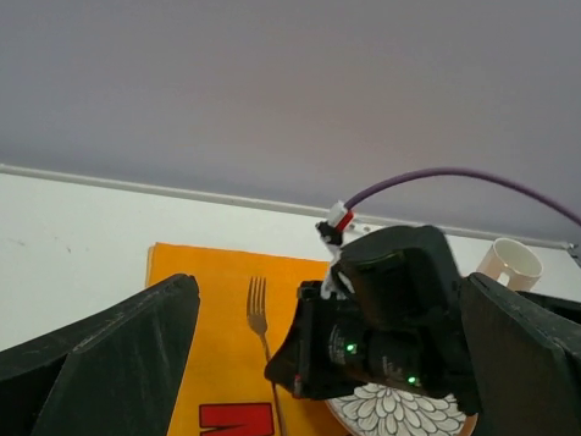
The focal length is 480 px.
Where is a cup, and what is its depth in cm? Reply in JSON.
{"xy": [508, 258], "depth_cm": 71.7}
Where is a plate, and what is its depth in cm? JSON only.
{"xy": [402, 424], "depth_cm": 53.5}
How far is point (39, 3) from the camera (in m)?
0.550
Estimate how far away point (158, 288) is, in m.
0.127
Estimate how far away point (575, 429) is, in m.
0.077
